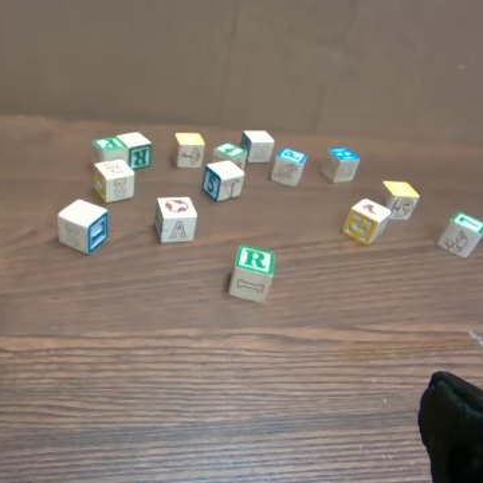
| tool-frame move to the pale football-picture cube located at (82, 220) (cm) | left by 8.7, down by 6.8, forward by 25.5 |
